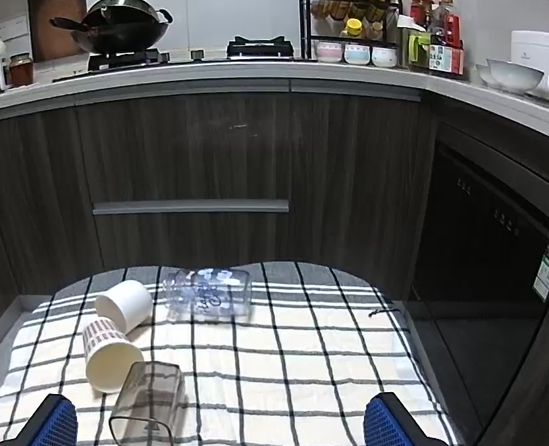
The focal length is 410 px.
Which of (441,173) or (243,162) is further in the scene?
(243,162)

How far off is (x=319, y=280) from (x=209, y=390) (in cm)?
30.4

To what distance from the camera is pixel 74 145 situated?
1090 millimetres

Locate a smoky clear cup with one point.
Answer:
(148, 404)

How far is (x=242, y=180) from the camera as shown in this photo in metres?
1.161

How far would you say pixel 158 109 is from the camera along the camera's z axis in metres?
1.064

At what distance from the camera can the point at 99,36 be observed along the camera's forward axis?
1130mm

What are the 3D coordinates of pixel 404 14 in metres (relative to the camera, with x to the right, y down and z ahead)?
(0.507, -0.799, 1.339)

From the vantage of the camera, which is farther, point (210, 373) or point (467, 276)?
point (467, 276)

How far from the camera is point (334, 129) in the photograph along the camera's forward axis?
1.103 m

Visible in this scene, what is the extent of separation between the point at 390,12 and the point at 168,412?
4.840 feet

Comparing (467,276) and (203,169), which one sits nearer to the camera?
(467,276)

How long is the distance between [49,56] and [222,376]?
1627 millimetres

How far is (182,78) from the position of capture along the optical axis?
1014 mm

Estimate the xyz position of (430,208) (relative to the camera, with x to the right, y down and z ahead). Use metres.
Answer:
(0.453, -0.052, 1.121)

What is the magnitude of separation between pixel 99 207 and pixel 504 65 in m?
1.202

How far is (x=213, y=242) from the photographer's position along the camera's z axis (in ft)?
4.057

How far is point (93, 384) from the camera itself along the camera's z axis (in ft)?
1.392
